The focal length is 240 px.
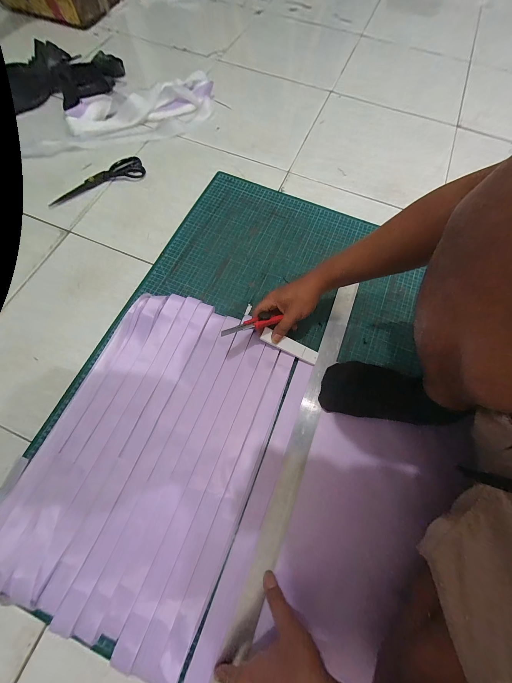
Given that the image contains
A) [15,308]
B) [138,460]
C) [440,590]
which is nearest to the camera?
[440,590]

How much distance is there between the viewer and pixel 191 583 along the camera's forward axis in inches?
13.55

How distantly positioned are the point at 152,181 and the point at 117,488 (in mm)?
675

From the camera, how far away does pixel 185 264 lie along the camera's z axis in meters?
0.53

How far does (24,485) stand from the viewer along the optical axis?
1.196 ft

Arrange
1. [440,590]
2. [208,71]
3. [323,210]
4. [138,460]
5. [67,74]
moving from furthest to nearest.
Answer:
[208,71], [67,74], [323,210], [138,460], [440,590]

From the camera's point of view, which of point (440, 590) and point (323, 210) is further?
point (323, 210)

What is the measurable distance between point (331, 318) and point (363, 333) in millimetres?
73

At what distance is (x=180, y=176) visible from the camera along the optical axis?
616 millimetres

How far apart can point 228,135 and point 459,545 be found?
946mm

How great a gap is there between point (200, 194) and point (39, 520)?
2.292 ft

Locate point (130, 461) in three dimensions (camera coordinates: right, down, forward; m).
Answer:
(-0.206, 0.196, 0.390)

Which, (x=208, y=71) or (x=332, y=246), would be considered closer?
(x=332, y=246)

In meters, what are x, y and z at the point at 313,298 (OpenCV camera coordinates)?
(0.099, -0.073, 0.407)

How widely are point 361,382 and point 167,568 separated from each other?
41.9 centimetres

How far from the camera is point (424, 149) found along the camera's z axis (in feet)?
2.28

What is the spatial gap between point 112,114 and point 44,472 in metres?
0.86

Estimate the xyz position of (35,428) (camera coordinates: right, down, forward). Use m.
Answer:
(-0.374, 0.147, 0.406)

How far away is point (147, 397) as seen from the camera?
0.42 meters

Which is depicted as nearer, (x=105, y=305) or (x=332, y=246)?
(x=105, y=305)

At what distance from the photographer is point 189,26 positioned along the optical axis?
90.9 centimetres

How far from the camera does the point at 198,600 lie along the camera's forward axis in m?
0.34

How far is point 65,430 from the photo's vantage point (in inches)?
15.77
